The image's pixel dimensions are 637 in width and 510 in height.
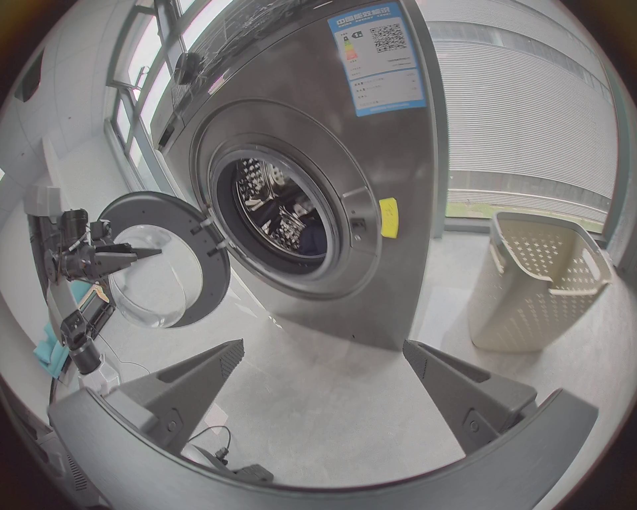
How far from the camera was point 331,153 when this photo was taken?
0.604 ft

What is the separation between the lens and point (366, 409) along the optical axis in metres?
0.373

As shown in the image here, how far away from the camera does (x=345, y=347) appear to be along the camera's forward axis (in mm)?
549

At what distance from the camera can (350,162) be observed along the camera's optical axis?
0.180 metres

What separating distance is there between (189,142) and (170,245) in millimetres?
262

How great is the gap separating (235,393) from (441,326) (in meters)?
0.778

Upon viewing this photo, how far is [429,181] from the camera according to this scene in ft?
0.502

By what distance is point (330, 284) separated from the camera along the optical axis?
36.6cm

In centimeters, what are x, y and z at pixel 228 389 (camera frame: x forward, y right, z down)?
(51.6, -35.1, 52.0)

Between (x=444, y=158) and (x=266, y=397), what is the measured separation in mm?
1137

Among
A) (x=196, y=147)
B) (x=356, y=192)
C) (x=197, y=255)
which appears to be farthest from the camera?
(x=197, y=255)

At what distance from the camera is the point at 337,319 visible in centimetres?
46.7

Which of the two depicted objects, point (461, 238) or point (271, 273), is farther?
point (461, 238)

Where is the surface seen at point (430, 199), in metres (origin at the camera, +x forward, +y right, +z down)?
(0.164, 0.123, -0.061)

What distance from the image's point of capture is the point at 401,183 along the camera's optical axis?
0.168 m

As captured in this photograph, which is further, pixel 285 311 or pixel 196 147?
pixel 285 311

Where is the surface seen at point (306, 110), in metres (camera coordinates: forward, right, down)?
(0.156, -0.013, -0.159)

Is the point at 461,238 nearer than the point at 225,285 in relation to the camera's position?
No

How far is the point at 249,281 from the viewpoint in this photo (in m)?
0.572

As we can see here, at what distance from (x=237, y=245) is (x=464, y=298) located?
31.09 inches

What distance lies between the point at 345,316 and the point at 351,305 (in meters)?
0.066

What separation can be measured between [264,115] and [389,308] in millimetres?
385

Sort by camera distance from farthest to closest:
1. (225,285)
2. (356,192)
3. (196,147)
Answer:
1. (225,285)
2. (196,147)
3. (356,192)
